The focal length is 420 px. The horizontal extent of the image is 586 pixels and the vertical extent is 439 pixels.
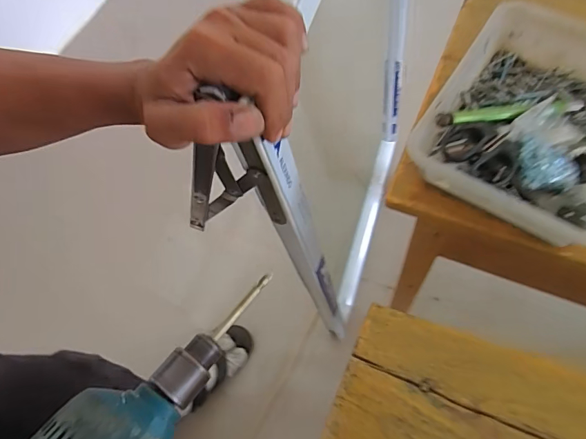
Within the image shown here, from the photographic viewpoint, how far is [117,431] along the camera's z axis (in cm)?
26.8

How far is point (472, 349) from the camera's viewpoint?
0.307m

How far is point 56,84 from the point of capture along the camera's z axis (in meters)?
0.301

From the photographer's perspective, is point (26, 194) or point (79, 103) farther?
point (26, 194)

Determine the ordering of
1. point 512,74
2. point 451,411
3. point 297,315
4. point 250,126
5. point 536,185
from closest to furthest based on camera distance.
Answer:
point 250,126
point 451,411
point 536,185
point 512,74
point 297,315

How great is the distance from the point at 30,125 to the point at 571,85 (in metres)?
0.488

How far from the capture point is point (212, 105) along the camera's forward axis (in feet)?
0.783

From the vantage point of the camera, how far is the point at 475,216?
0.364 metres

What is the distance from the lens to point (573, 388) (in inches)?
11.38

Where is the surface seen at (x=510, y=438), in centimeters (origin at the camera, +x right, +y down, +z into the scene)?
(14.9, 14.9, 28.3)

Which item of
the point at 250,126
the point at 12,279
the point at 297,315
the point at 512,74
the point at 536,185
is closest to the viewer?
the point at 250,126

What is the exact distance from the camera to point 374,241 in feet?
3.755

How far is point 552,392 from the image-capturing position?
0.950 feet

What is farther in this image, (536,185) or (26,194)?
(26,194)

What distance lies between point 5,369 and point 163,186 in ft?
3.529

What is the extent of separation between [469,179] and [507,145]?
0.056m

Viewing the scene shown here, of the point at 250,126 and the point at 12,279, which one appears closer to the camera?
the point at 250,126

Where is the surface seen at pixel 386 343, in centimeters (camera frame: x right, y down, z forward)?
(7.1, 9.3, 31.8)

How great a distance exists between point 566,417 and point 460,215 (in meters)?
0.167

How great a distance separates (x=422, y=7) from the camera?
5.410ft

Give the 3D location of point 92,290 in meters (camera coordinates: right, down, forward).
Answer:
(-0.677, 0.237, 1.492)

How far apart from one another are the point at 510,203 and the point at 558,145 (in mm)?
84

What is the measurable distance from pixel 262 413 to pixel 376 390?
77.7 cm
